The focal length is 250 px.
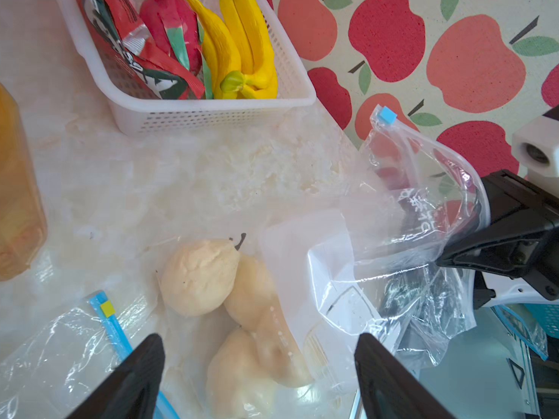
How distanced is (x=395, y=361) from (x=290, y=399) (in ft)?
1.039

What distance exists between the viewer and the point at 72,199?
265 mm

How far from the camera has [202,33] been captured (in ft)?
1.212

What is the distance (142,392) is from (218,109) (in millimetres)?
283

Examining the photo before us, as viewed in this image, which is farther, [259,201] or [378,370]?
[259,201]

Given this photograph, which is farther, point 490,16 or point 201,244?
point 490,16

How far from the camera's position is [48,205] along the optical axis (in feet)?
0.820

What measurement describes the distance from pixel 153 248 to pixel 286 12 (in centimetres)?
67.9

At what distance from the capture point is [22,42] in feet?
0.940

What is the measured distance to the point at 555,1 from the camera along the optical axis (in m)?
0.464

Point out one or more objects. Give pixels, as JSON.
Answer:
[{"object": "zip-top bag", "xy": [422, 199]}]

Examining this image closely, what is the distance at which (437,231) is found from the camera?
9.06 inches

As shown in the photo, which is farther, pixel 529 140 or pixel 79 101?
pixel 79 101

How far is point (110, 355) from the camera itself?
240mm

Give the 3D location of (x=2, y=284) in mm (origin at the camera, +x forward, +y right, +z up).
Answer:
(211, -247, -63)

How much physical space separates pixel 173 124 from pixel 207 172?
8.3 cm

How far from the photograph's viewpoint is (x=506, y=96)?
0.555 m

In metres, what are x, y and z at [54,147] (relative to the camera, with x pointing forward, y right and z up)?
(0.271, -0.258, 0.067)
